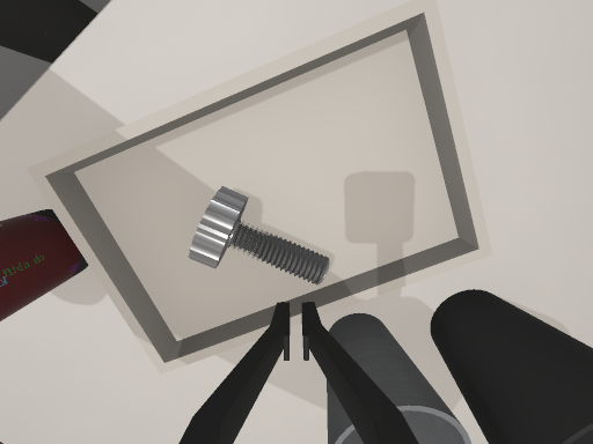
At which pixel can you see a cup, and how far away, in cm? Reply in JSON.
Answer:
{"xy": [394, 382], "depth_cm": 14.7}

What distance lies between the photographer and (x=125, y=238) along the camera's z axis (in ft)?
0.649

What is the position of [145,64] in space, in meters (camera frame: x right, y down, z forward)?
(-0.092, -0.096, 0.172)

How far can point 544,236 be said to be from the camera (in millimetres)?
210

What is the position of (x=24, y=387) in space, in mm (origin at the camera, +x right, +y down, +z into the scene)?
(-224, 137, 232)

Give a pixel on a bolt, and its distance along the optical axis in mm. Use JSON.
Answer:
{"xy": [255, 241], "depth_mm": 168}

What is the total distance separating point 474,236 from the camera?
0.183 metres

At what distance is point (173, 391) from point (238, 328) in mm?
96

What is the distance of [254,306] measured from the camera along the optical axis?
0.705ft

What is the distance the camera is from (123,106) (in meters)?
0.178

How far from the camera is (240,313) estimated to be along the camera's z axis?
0.709 ft

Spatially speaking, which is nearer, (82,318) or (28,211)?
(28,211)

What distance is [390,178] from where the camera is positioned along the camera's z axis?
0.192 meters

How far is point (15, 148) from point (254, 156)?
0.507 feet

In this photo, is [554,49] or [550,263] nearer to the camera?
[554,49]

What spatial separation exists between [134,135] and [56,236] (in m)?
0.082

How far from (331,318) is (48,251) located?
0.192m

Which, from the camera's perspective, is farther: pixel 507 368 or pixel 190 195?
pixel 190 195

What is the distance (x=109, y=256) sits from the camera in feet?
0.614
